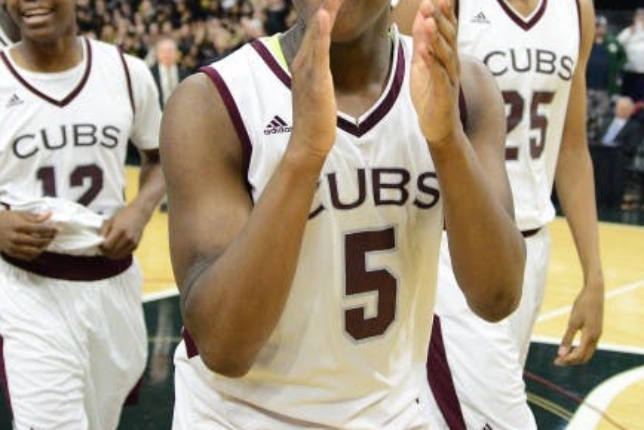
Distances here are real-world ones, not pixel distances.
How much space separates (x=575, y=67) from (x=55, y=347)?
76.6 inches

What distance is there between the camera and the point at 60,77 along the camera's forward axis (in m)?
3.85

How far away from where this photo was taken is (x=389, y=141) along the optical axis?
6.73 feet

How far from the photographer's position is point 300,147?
1.76 metres

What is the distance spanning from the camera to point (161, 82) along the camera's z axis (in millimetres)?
12831

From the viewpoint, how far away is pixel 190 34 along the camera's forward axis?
1747 centimetres

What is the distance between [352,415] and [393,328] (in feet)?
0.59

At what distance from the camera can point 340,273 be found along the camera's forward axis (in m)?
2.05

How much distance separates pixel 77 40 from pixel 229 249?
2.36m

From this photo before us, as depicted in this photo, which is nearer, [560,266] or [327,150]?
[327,150]

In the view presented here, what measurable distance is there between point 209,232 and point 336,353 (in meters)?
0.34

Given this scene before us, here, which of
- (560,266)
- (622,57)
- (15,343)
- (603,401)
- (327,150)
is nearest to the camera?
(327,150)

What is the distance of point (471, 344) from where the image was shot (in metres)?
3.40

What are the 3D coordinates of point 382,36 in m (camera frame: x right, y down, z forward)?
(0.12, -0.34, 2.13)

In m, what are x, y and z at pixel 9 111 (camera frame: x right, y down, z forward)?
(-1.04, -0.35, 3.79)

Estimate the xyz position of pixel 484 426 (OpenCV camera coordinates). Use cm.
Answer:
(48, 62, 334)

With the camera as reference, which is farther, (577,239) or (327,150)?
(577,239)

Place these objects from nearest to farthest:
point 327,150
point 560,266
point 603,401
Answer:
point 327,150, point 603,401, point 560,266

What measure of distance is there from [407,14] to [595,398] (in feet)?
10.6

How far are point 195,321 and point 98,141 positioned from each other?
210 cm

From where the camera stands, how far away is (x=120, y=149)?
397 centimetres

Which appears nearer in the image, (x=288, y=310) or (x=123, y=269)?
(x=288, y=310)

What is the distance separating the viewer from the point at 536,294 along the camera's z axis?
368 centimetres
